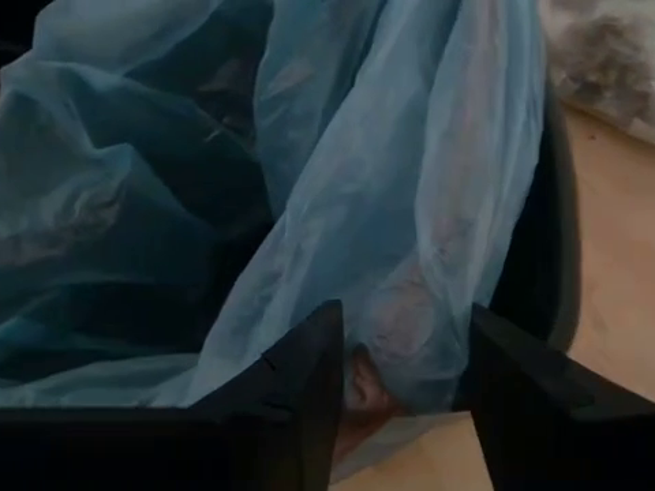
relative position of the grey-white bag @ (x=636, y=55) wrt fingertips in gripper coords
In centimeters, please. A rough figure will do. Leave out the unit. Count right and up and forward as positive. Answer: [24, 8, 33]
